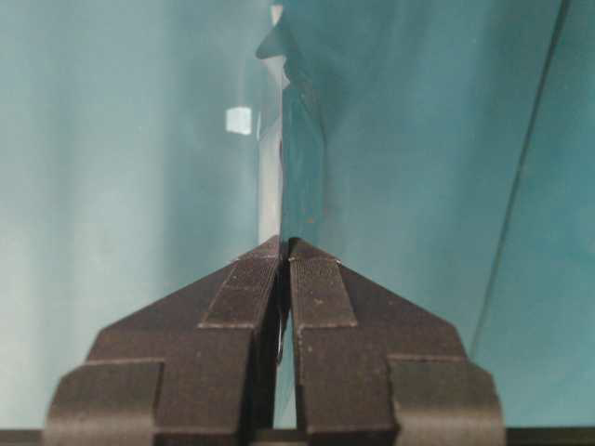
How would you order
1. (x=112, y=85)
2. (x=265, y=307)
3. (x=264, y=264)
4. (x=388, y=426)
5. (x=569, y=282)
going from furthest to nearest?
(x=569, y=282) → (x=112, y=85) → (x=264, y=264) → (x=265, y=307) → (x=388, y=426)

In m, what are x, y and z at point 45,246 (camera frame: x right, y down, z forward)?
(-0.124, 0.007, 0.301)

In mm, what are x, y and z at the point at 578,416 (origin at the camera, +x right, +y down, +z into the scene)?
(193, 126, 409)

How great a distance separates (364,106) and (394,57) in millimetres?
27

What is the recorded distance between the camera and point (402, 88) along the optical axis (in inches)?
11.51

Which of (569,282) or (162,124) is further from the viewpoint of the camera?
(569,282)

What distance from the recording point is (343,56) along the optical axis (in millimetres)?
282

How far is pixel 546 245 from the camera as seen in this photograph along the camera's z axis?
345 millimetres

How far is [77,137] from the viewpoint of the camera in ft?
0.920

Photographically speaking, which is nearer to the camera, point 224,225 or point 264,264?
point 264,264

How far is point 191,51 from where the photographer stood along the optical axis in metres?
0.271

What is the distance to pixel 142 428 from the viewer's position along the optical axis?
7.8 cm

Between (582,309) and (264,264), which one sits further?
(582,309)

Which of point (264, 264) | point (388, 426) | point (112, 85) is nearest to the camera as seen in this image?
point (388, 426)

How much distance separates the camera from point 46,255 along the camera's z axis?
303 mm

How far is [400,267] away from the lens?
336 millimetres

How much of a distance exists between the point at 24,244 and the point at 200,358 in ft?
0.816

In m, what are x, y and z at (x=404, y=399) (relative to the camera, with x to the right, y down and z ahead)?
(0.014, 0.021, 0.078)

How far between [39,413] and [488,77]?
0.998 feet

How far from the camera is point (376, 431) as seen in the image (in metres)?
0.078

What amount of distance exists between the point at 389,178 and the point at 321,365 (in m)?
0.238

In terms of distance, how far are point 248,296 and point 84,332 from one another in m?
0.246

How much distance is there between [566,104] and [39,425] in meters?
0.338
